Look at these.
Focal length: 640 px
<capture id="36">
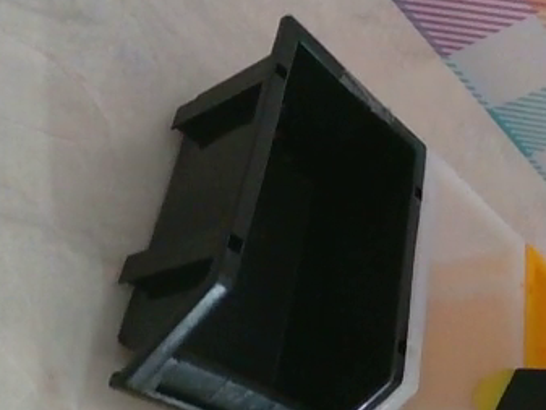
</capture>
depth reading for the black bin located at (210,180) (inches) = 10.9
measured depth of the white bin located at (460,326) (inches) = 16.0
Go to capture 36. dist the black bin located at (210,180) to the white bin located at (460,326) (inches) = 8.4
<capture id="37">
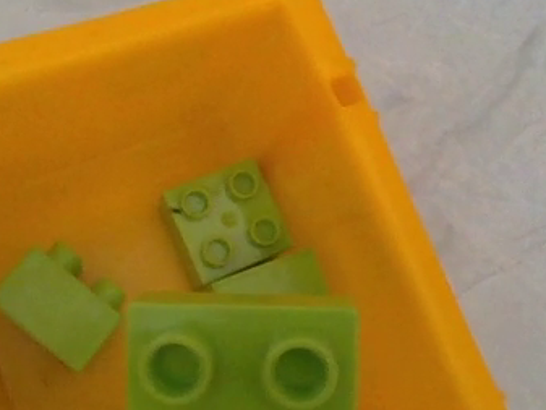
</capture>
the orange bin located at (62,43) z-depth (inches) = 5.4
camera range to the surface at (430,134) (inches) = 9.7
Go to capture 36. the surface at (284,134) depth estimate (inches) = 13.9
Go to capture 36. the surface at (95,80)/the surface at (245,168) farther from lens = surface at (95,80)
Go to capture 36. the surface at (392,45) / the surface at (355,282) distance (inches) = 11.3
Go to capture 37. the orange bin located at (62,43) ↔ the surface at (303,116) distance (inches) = 2.4
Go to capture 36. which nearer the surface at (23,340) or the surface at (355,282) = surface at (23,340)
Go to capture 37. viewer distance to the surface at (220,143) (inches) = 8.3
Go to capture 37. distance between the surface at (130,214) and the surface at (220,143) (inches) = 1.5
